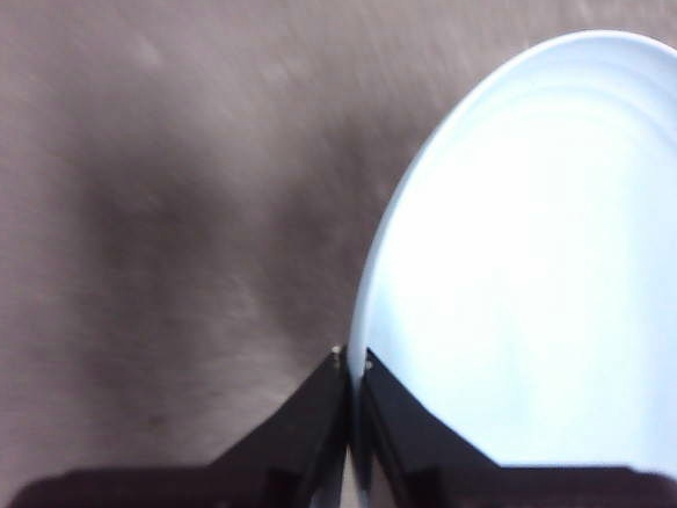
1. What's the depth to the plate at pixel (541, 270)?
~6.8 inches
2. What's the depth to pixel (117, 136)?
~11.5 inches
3. What's the depth to pixel (89, 224)?
~10.7 inches
4. What's the depth to pixel (359, 342)?
~4.6 inches
5. What's the depth to pixel (232, 320)?
~10.7 inches
